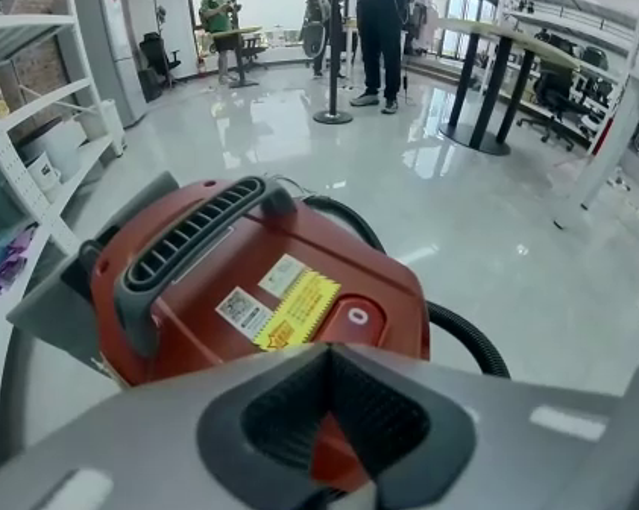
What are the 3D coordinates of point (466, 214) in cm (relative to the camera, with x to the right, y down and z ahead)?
(56.7, -15.0, 77.9)

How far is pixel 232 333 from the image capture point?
12.7 cm

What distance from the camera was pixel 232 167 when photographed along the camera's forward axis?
101.9 centimetres

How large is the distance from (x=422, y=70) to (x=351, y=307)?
17.675 ft

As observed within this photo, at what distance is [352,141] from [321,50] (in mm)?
2167

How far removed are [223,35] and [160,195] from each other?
3236mm

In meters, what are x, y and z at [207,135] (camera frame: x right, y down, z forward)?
(-0.756, -0.782, 1.333)

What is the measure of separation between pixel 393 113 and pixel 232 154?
1296 millimetres

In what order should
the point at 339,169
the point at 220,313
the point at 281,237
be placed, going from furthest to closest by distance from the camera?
the point at 339,169 > the point at 281,237 > the point at 220,313

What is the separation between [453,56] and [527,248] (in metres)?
6.974

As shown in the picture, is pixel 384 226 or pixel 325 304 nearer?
pixel 325 304

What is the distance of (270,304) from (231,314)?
0.081 feet

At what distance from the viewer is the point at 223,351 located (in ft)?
0.392

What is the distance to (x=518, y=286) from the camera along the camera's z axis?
1.869ft

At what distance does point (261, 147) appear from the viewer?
3.776 ft

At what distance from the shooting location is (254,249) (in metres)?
0.165

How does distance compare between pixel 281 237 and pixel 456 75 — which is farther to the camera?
pixel 456 75

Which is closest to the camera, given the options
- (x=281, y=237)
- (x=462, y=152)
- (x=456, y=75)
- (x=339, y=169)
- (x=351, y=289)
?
(x=351, y=289)

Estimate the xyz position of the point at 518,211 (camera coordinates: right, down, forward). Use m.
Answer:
(0.868, -0.178, 0.795)

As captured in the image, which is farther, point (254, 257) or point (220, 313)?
point (254, 257)

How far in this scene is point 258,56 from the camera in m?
3.626

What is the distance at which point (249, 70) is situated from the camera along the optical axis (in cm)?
344.9

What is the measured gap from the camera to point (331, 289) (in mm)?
152
